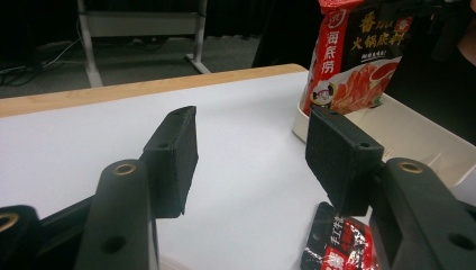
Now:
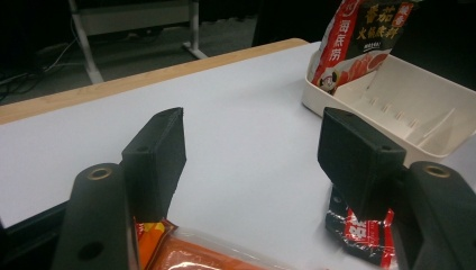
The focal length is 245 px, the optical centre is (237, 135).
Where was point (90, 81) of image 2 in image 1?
[88, 82]
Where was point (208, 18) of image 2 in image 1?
[213, 33]
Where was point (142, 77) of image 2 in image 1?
[135, 86]
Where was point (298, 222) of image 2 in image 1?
[273, 256]
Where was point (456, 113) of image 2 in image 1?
[442, 157]
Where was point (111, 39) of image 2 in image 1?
[115, 43]
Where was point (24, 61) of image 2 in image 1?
[24, 54]
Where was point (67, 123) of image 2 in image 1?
[50, 126]
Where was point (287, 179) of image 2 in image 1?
[268, 209]
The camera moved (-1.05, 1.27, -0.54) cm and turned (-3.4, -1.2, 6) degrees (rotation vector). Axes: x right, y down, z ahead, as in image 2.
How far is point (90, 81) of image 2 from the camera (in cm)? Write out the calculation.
Same point in image 1: (88, 82)
Lens distortion: small
Corrected for the turn = (88, 82) rotated by (3.4, 1.2, -6) degrees = (88, 83)
Shift in x = 88 - 90 = -2 px, too small to triangulate
Estimated depth: about 155.4 cm
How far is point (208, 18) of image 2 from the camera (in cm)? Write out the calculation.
Same point in image 1: (213, 33)
Lens distortion: small
Corrected for the turn = (213, 33) rotated by (3.4, 1.2, -6) degrees = (206, 19)
Shift in x = 206 - 208 = -2 px, too small to triangulate
Estimated depth: about 240.7 cm
